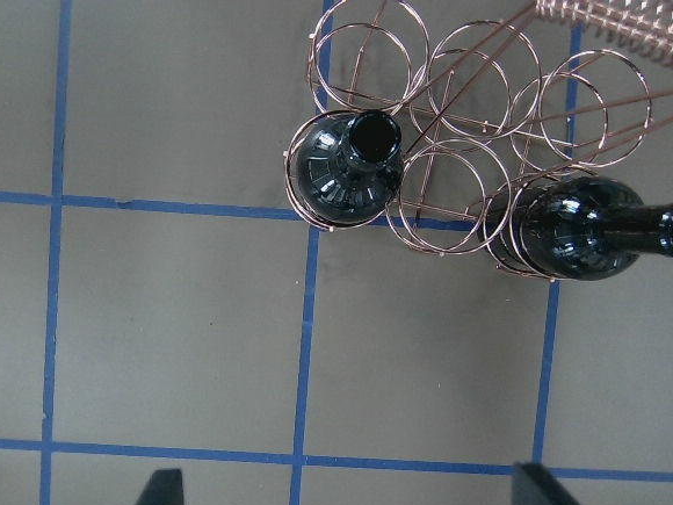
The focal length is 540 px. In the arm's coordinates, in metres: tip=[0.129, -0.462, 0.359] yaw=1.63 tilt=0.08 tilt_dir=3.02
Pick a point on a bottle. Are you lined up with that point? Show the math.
Bottle: at (349, 159)
Going straight down, the gripper lands at: (313, 334)
Gap right in the image ≈ 0.014 m
Gap up in the image ≈ 0.116 m
Image right, in the arm's axes = (cos(yaw), sin(yaw)) = (cos(1.63), sin(1.63)) = (-0.059, 0.998)
Image up, in the arm's axes = (-sin(yaw), cos(yaw)) = (-0.998, -0.059)
Move = gap right × image right + gap up × image up = 0.014 × (-0.059, 0.998) + 0.116 × (-0.998, -0.059) = (-0.117, 0.007) m
Goal = tip + move = (0.129, -0.462) + (-0.117, 0.007) = (0.012, -0.455) m
Distance to move = √((-0.117)² + 0.007²) = 0.117 m
Lined up (within 0.02 m)? 0.117 ≥ 0.02, so no
